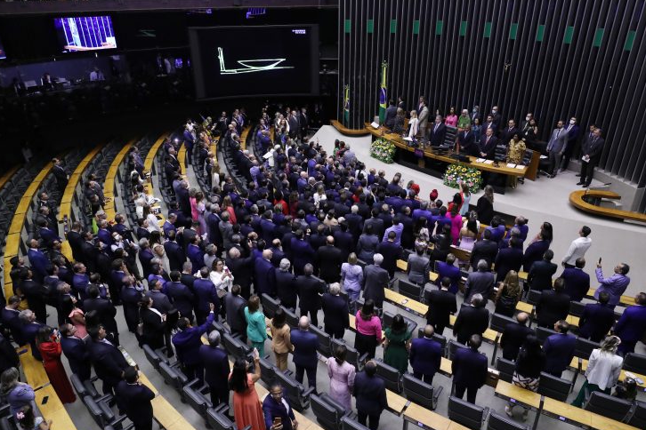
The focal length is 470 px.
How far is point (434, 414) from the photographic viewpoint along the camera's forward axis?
5.41 meters

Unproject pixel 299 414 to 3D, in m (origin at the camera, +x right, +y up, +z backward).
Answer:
(-0.28, -2.37, -5.59)

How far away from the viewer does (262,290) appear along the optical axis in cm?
750

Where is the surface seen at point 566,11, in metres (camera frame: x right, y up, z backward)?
(6.37, 5.33, -12.26)

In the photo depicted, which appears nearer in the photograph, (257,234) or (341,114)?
(257,234)

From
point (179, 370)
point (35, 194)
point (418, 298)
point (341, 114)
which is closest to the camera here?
point (179, 370)

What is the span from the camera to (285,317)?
5.88 metres

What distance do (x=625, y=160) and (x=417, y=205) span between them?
241 inches

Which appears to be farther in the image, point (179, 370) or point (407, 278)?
point (407, 278)

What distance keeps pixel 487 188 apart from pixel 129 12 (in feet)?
45.4

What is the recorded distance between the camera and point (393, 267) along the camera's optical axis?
26.2 ft

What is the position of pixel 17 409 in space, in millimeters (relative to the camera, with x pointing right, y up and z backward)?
(-3348, -2129, -5124)

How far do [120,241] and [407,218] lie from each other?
5.04m

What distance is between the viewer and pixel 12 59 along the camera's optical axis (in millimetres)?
14025

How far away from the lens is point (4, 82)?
1398 cm

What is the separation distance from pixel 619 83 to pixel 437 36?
18.6 ft

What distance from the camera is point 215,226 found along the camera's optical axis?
29.7 ft

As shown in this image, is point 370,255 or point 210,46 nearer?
point 370,255

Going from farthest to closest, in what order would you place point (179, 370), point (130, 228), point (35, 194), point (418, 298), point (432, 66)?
point (432, 66) → point (35, 194) → point (130, 228) → point (418, 298) → point (179, 370)

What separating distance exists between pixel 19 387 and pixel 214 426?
6.96 feet

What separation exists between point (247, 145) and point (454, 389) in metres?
13.1

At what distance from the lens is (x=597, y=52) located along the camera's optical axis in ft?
39.2

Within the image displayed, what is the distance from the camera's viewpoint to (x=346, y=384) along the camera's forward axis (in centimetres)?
538
